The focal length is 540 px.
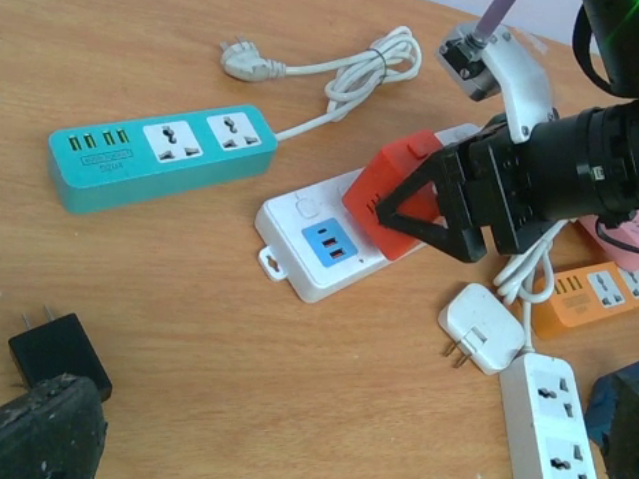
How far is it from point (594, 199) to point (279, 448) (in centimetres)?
23.2

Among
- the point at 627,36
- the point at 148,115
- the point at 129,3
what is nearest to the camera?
the point at 627,36

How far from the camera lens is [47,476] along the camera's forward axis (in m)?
0.084

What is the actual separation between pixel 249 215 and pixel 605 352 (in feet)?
1.132

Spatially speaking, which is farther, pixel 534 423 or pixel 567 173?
pixel 534 423

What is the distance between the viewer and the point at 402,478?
35.2 centimetres

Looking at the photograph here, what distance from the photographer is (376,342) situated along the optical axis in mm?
398

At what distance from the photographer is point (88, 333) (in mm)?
329

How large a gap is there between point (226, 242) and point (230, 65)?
172mm

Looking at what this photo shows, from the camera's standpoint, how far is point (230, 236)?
0.400 m

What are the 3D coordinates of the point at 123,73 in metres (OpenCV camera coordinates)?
(-0.161, -0.137, 0.443)

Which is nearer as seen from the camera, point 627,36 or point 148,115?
point 627,36

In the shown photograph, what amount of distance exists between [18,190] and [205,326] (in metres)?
0.151

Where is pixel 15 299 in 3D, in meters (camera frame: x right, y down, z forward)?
(-0.178, 0.035, 0.323)

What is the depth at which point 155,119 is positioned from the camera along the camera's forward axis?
391mm

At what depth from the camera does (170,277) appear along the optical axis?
0.366 metres

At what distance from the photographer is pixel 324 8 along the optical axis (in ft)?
1.977

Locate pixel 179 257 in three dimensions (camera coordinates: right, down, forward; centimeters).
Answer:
(-9.6, 1.2, 37.6)

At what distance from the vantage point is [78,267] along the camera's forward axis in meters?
0.347

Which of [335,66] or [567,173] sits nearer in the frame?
[567,173]

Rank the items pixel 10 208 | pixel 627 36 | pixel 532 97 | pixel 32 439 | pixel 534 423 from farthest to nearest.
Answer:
pixel 534 423 → pixel 10 208 → pixel 532 97 → pixel 627 36 → pixel 32 439

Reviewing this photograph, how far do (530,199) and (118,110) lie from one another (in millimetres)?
313

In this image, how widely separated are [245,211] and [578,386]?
1.032 feet
